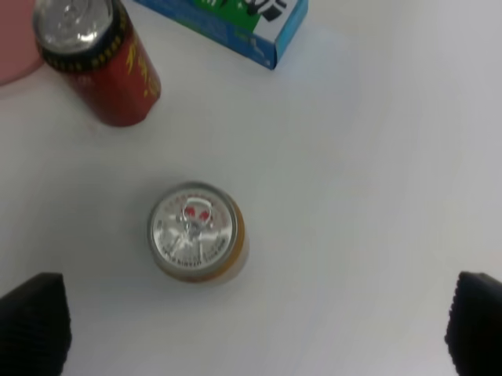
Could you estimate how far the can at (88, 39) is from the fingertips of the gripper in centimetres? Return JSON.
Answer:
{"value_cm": 25.4}
